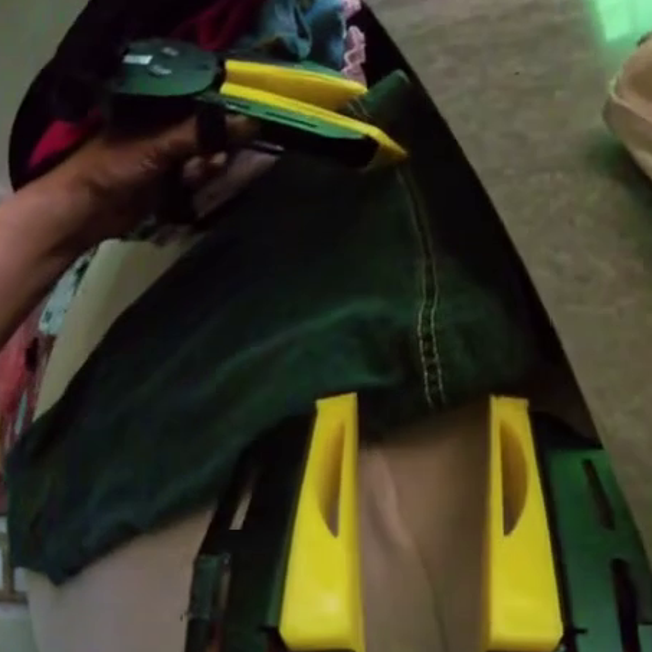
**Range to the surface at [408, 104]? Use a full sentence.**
The distance from the camera to the surface at [408, 104] comes out to 0.301 meters.

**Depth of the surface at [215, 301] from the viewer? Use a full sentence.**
The scene depth at the surface at [215, 301] is 0.403 meters.

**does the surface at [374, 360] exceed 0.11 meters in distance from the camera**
yes

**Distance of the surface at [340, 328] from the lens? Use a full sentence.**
The distance between the lens and the surface at [340, 328] is 0.275 meters.

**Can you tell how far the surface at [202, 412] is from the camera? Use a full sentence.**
The depth of the surface at [202, 412] is 0.347 meters.

